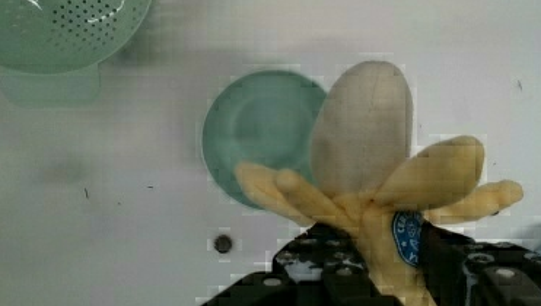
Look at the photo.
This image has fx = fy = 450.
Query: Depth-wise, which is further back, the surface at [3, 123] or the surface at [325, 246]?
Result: The surface at [3, 123] is the more distant one.
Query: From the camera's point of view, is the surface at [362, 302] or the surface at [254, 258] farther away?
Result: I'd go with the surface at [254, 258].
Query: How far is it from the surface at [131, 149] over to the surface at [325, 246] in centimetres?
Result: Approximately 36.6cm.
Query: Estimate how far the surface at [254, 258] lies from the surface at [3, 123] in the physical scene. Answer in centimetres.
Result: My estimate is 29.6cm.
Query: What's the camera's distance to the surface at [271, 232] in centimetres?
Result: About 43.1cm.
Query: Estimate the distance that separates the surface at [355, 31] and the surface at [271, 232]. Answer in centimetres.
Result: 21.7cm or so.
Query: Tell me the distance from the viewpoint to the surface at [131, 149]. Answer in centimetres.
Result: Depth: 46.0cm.
